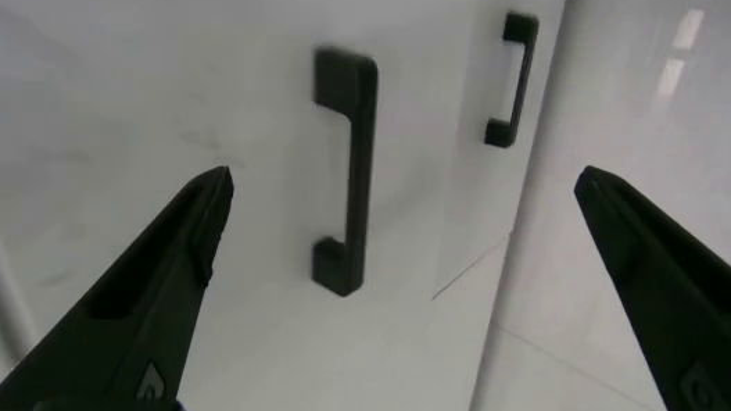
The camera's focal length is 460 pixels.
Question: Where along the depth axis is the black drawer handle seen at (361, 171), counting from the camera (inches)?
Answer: 8.0 inches.

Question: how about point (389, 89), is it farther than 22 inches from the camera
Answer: No.

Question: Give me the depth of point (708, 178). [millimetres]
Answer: 432 millimetres.

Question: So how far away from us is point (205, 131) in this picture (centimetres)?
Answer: 17.2 centimetres.

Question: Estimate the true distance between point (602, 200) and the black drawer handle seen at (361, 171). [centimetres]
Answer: 11.1 centimetres.

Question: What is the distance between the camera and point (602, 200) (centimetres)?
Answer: 11.4 centimetres.

